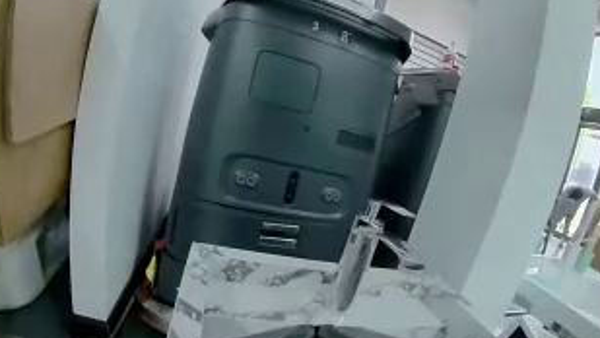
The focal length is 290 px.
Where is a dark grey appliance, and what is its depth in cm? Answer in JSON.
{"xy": [298, 86], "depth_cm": 68.1}
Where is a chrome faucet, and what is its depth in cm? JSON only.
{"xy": [366, 236], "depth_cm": 38.4}
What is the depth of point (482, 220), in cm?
55.8
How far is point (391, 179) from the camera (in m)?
1.137
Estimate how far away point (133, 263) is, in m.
0.832
